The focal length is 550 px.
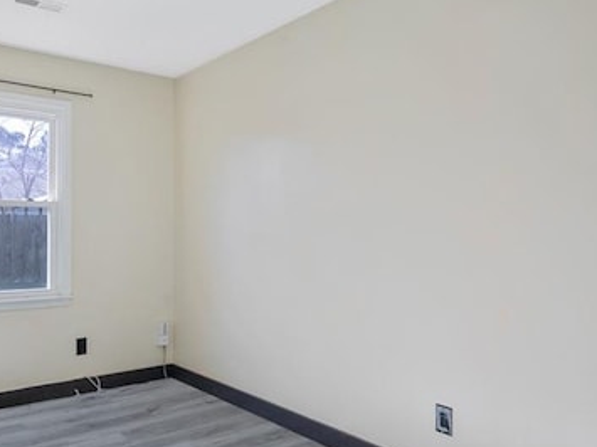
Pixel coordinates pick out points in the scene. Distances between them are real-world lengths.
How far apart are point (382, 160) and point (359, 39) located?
0.64 m

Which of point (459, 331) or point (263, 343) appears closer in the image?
point (459, 331)

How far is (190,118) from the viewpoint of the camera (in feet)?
13.6

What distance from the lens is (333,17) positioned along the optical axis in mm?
3019

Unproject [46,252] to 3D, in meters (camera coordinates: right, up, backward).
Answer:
(-1.77, -0.20, -3.65)

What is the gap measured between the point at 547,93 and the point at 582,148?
25 centimetres

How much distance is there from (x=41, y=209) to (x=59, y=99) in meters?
0.77

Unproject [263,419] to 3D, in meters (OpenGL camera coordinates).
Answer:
(-0.23, -1.22, -3.33)

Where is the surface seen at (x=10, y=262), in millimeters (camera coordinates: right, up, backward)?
(-1935, -263, -3466)

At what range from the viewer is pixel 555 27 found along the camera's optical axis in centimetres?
218

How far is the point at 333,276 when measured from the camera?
9.73 ft

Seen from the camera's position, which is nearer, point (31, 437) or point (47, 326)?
point (31, 437)

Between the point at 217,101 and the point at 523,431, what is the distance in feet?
9.05

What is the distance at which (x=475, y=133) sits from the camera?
7.86ft

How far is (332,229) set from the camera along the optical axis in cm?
298

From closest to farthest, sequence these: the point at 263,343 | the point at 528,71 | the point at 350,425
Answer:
the point at 528,71, the point at 350,425, the point at 263,343

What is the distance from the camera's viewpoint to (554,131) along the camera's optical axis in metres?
2.16

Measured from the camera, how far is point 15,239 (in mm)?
3500

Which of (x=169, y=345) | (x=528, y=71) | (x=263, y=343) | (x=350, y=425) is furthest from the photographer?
(x=169, y=345)

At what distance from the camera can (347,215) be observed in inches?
114

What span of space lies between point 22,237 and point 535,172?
10.1 ft

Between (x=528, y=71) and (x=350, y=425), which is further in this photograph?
(x=350, y=425)

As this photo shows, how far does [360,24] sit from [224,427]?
2.34 meters
